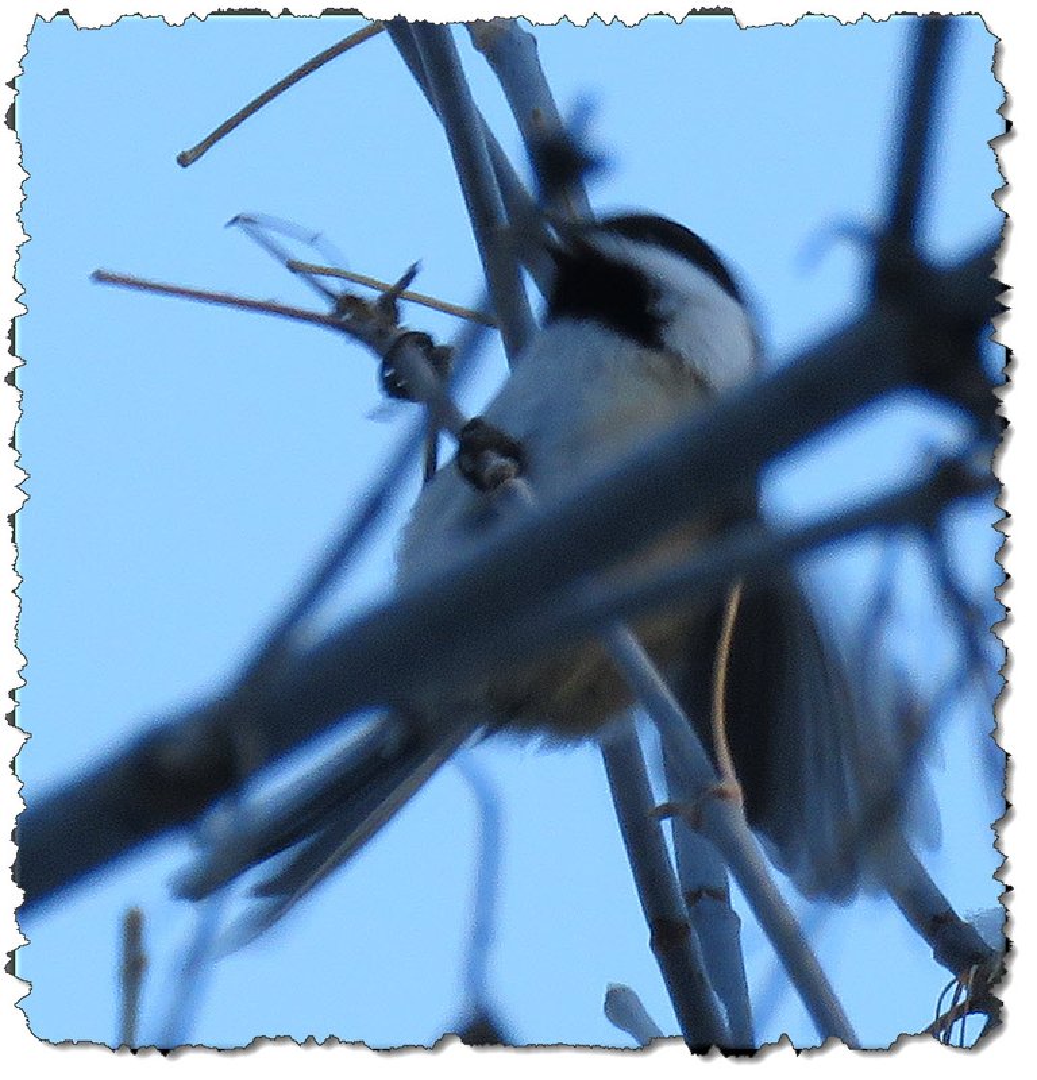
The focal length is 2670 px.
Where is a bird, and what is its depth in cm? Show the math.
Pixel: (567, 434)
Edges: (249, 936), (719, 255)
Size in the image = √((719 - 249)² + (936 - 255)²) = 827 px
Physical size ≈ 11.8 cm
Distance = focal length · physical size / size in the image = 2670 · 11.8 / 827 = 38.1 cm
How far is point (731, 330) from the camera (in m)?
0.403
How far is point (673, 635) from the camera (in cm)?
36.4
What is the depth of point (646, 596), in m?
0.224
